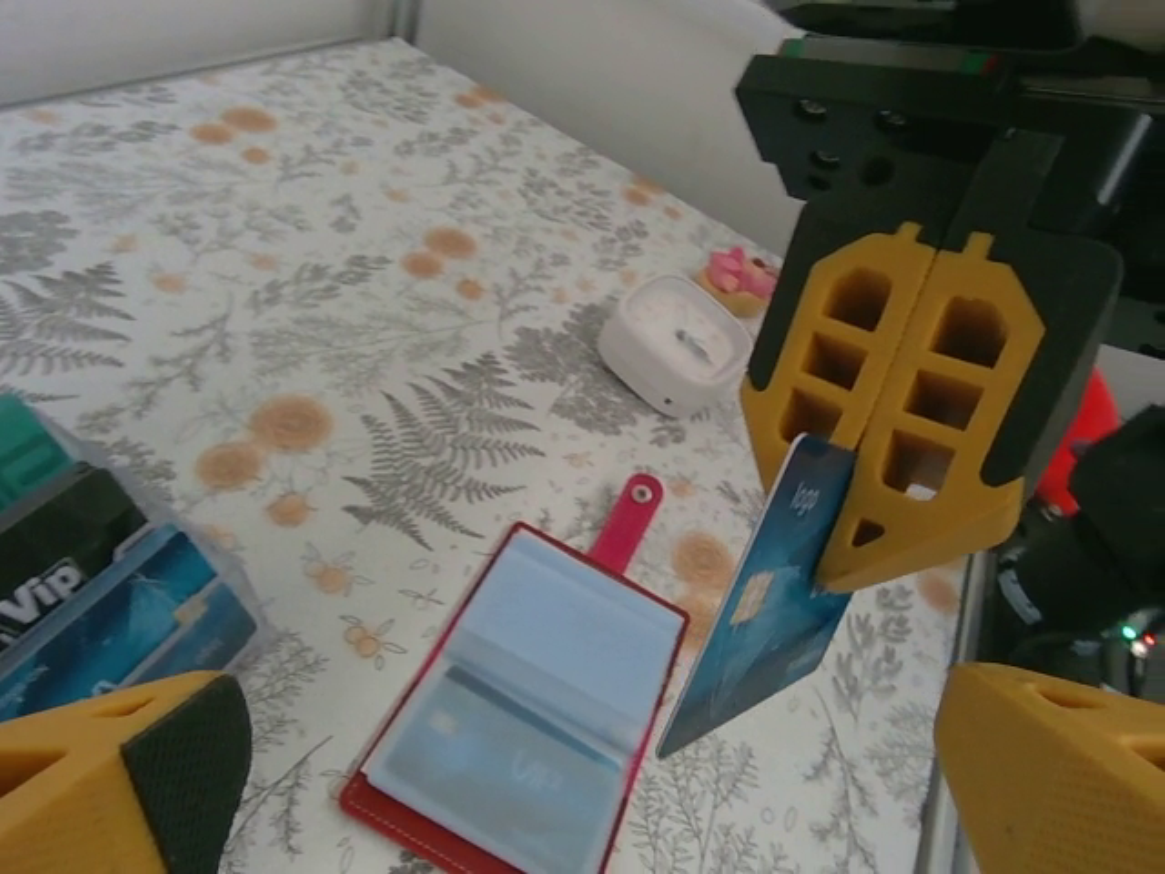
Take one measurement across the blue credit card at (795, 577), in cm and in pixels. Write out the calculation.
Actual size ≈ 5.3 cm
Opposite edges: (734, 716), (852, 451)
Size in pixels = √((852 − 734)² + (716 − 451)²) = 290 px
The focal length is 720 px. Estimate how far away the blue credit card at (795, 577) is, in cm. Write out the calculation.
Depth = focal length × actual size / size in pixels = 720 × 5.3 / 290 = 13.2 cm
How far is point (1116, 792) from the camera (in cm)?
6.3
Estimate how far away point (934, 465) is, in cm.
12.8
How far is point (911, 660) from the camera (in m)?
0.40
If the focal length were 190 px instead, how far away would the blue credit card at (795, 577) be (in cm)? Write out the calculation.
Depth = focal length × actual size / size in pixels = 190 × 5.3 / 290 = 3.5 cm
